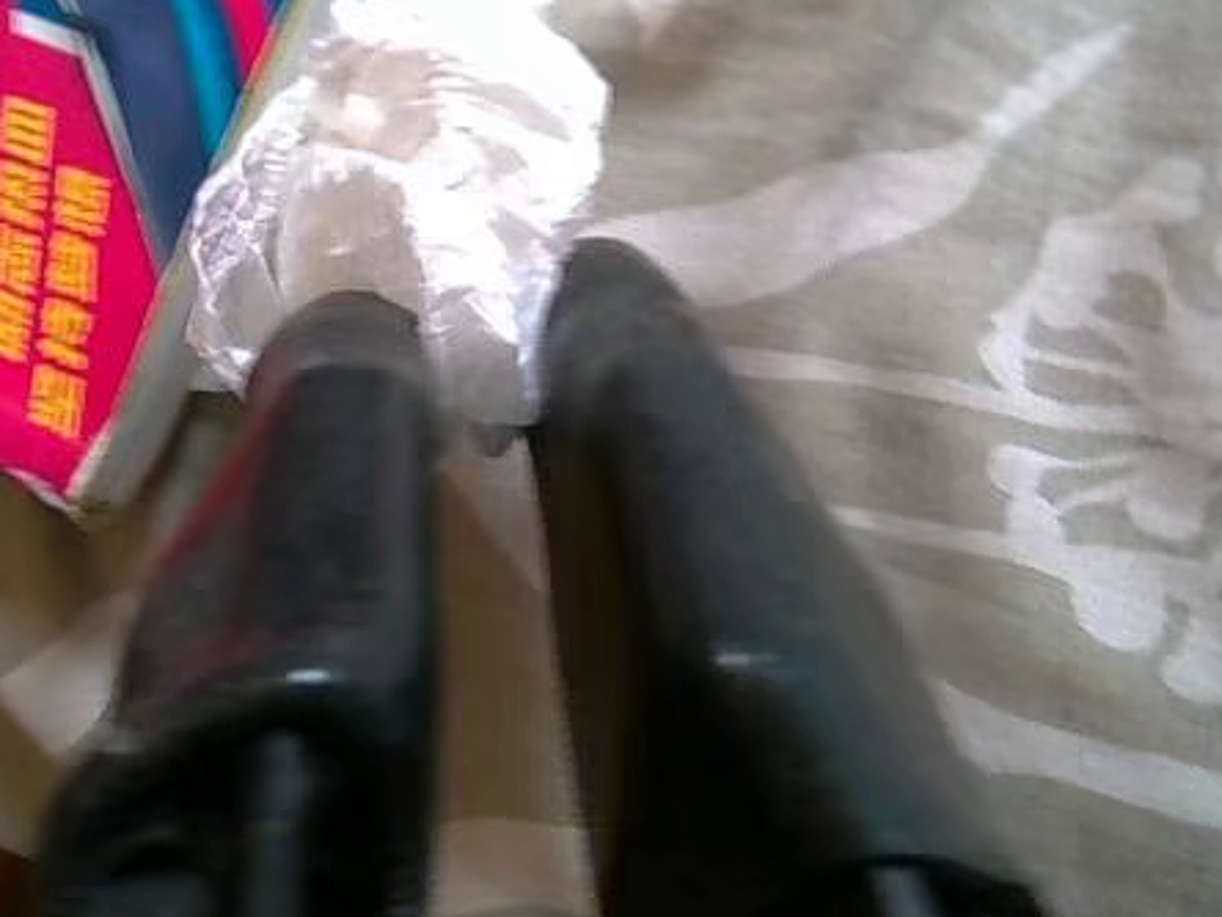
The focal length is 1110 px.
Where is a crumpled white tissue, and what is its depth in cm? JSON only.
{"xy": [397, 169], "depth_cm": 10.6}
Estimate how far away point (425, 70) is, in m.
0.113
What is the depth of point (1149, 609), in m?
0.105
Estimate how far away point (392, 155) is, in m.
0.108
